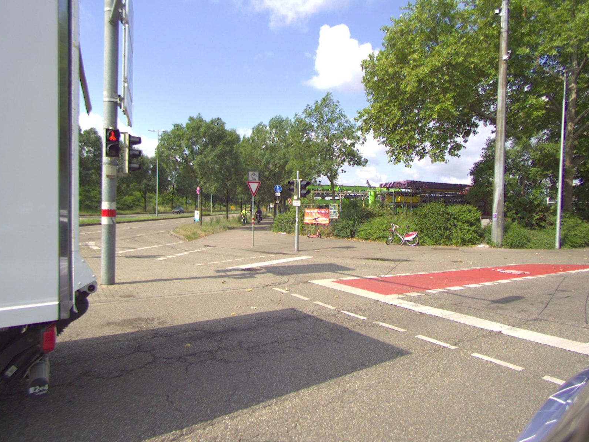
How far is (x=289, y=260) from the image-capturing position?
42.7ft

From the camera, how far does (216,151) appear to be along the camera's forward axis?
25764mm

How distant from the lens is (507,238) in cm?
1858

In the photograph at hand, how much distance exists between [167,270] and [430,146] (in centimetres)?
1626

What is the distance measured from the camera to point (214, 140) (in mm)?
26422

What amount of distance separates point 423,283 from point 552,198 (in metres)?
17.3

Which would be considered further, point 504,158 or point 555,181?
point 555,181

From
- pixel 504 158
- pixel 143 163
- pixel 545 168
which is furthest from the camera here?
pixel 143 163

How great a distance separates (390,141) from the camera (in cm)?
2213

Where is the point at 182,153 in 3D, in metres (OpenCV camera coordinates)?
(-9.24, -5.31, 29.39)

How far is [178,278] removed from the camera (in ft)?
28.3

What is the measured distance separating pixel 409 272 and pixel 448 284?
6.98 feet

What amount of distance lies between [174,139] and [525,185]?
22328 millimetres

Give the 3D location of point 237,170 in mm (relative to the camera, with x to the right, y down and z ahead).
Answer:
(-4991, -4161, 31224)

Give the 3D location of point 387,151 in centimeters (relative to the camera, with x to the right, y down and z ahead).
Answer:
(558, -406, 2248)

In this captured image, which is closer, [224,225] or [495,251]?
[495,251]

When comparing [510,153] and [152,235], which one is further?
[152,235]

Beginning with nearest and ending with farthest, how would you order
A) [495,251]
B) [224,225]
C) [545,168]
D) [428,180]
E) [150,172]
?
[495,251], [545,168], [428,180], [224,225], [150,172]

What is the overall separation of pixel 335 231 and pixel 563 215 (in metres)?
11.3

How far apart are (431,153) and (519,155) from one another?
178 inches

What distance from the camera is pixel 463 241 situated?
18992 mm

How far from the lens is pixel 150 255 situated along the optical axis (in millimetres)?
13530

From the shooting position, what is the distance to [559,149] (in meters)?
20.6
